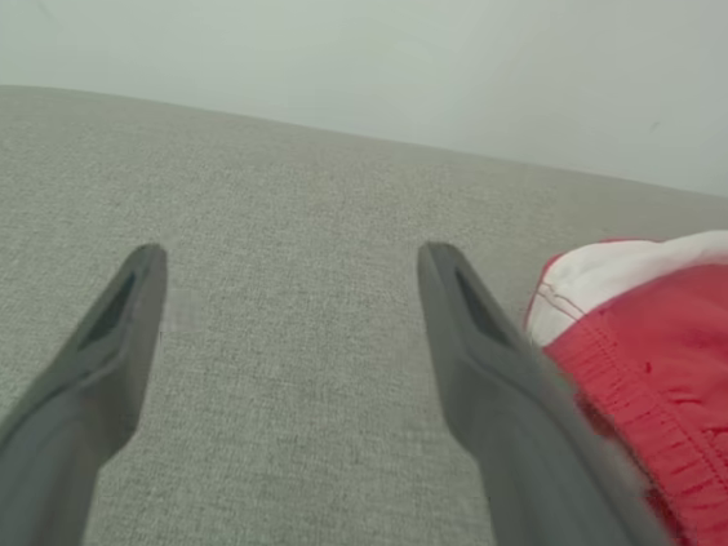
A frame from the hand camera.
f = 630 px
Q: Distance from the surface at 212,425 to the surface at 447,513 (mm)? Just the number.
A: 82
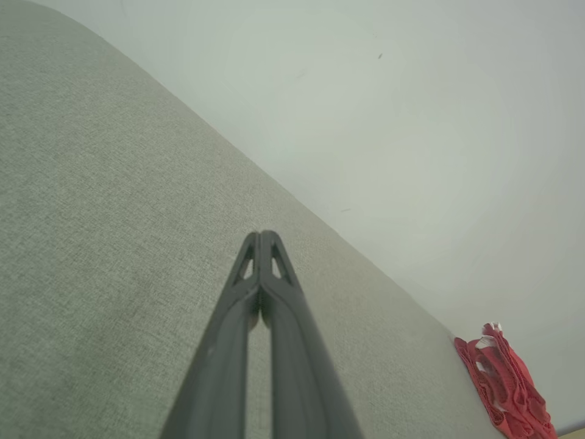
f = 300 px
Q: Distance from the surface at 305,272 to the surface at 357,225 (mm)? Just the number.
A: 382
